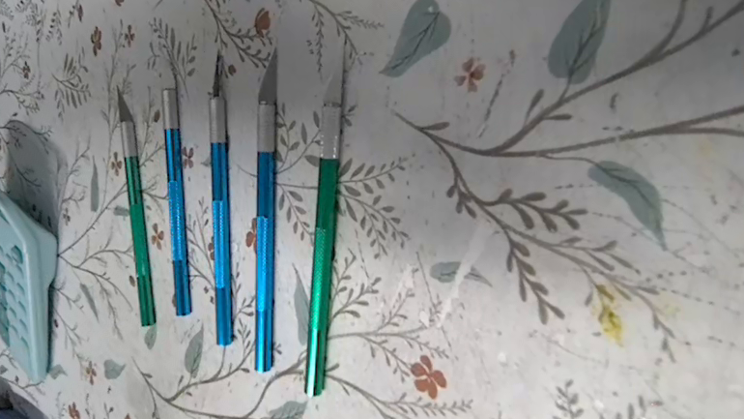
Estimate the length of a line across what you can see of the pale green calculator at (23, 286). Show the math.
Physical size: about 14.0 cm
Edges: (2, 189), (44, 377)
Apparent size = sqrt((44 - 2)^2 + (377 - 189)^2) = 193 px
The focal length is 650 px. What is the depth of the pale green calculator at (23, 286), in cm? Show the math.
Depth = focal length * physical size / apparent size = 650 * 14.0 / 193 = 47.2 cm
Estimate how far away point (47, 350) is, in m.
0.488
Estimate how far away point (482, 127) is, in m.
0.216
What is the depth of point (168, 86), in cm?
36.0
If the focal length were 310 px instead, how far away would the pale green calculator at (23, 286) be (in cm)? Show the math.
Depth = focal length * physical size / apparent size = 310 * 14.0 / 193 = 22.5 cm
